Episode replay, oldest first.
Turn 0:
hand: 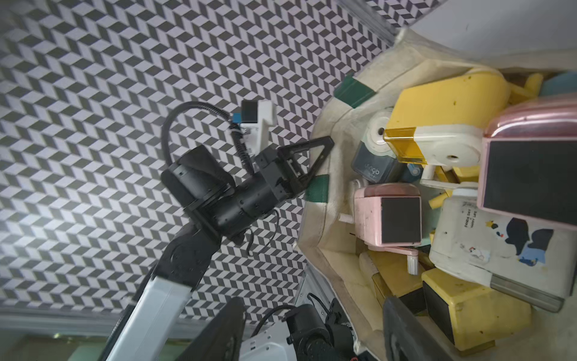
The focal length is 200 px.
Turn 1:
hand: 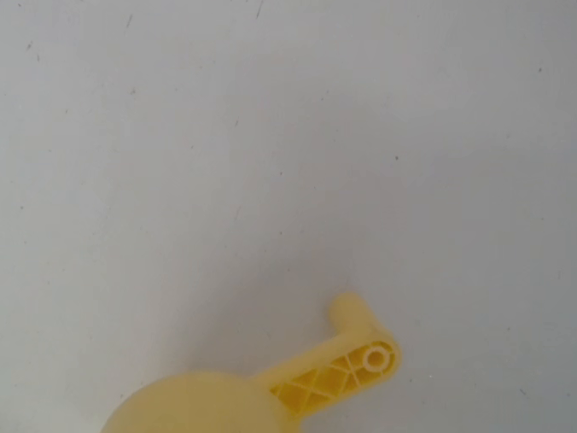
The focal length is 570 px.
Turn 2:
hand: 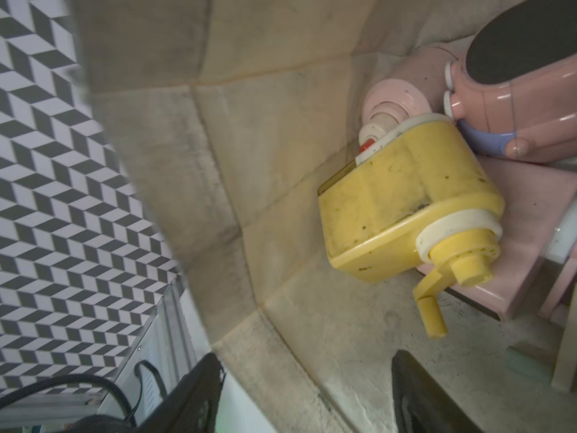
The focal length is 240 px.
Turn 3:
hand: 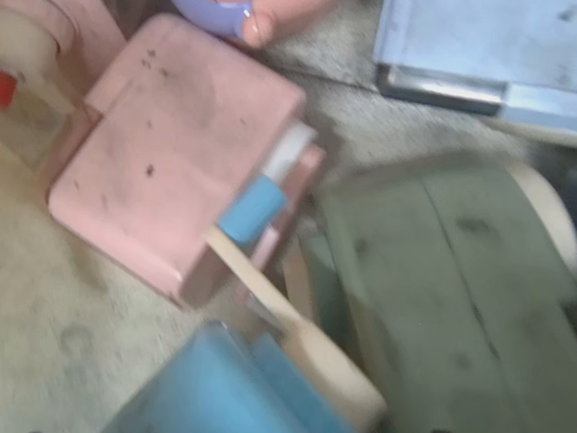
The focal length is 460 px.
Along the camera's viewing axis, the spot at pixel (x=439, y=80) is 153 mm out.
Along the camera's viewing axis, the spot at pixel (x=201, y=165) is 143 mm out.
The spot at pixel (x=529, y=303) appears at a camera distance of 132 mm.
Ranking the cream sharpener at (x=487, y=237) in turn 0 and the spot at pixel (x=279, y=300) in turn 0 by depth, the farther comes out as the spot at pixel (x=279, y=300) in turn 0.
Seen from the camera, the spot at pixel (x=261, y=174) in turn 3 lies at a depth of 145 mm.
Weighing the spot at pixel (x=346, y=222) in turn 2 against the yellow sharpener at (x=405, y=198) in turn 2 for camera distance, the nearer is the yellow sharpener at (x=405, y=198) in turn 2.
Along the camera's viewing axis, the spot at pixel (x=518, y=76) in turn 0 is 153 mm out.
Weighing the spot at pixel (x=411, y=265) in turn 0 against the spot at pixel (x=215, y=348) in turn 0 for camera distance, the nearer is the spot at pixel (x=215, y=348) in turn 0.
